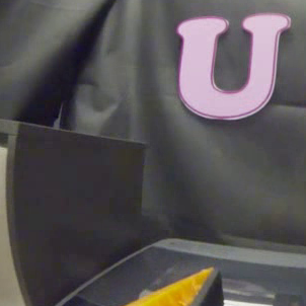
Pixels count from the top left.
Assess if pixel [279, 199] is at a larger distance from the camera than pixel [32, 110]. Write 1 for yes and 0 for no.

0

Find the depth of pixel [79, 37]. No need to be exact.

about 37 in

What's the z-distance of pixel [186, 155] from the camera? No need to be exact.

about 34 in

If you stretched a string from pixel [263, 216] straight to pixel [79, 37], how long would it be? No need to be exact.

about 31 in

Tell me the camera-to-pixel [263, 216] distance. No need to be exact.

about 30 in

